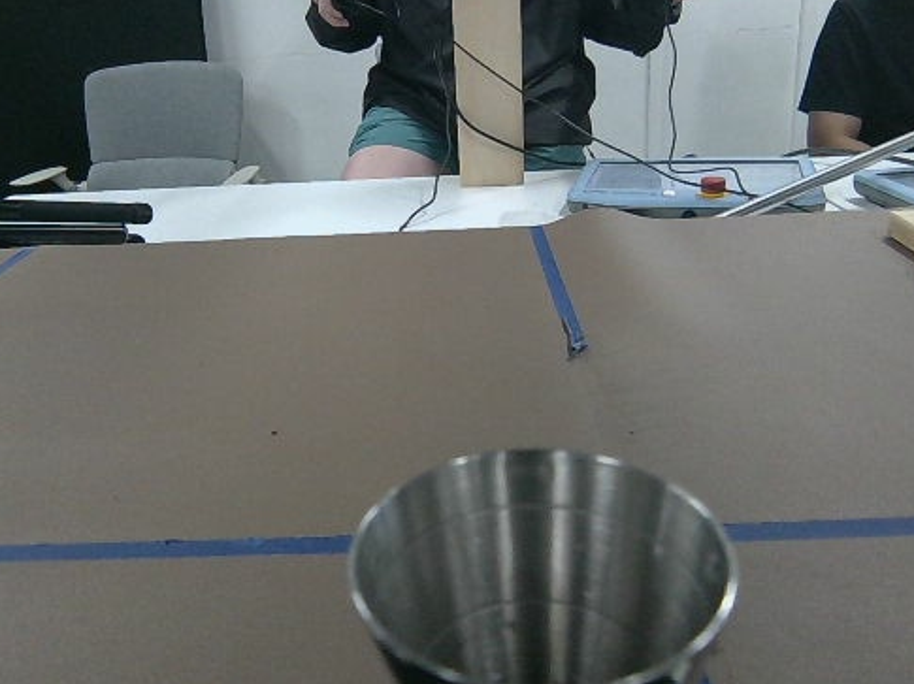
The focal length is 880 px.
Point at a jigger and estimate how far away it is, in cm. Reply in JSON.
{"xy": [532, 585], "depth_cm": 13.6}
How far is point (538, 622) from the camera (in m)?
0.14
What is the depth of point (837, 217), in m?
0.66
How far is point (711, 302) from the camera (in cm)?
51.0
